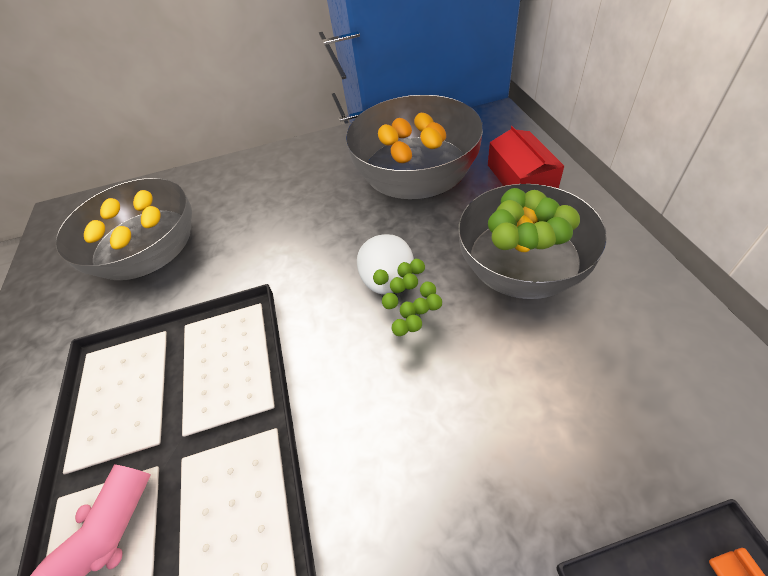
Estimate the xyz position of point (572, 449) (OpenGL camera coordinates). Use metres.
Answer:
(0.468, -0.401, -1.048)

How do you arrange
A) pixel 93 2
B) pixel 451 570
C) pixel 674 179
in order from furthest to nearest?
pixel 93 2 > pixel 674 179 > pixel 451 570

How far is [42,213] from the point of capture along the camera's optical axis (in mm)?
1933

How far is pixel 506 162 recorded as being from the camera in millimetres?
1617

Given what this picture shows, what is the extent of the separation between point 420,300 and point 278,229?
29.77 inches

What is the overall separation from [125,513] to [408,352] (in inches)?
31.72

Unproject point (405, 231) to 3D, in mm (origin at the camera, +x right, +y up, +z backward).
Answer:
(81, 214, -1598)

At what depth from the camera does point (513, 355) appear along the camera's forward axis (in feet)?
4.02

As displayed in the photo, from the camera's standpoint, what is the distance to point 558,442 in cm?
106.2

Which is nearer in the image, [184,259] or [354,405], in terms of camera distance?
[354,405]

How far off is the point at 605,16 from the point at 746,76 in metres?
0.59

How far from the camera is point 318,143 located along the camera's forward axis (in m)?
2.05

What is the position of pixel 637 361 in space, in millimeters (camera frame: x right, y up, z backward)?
(704, -204, -1173)

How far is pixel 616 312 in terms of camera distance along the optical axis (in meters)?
1.28

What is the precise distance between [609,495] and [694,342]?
526mm

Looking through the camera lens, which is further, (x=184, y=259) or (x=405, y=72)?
(x=405, y=72)

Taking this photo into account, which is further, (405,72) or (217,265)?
(405,72)

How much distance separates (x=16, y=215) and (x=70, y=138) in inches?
31.85

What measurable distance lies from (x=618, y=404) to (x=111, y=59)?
3180mm

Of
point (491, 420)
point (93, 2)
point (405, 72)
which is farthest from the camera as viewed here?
point (93, 2)

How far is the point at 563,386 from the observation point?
3.778 ft

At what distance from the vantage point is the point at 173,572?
3.178ft

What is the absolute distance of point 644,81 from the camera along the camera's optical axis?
140.6 centimetres
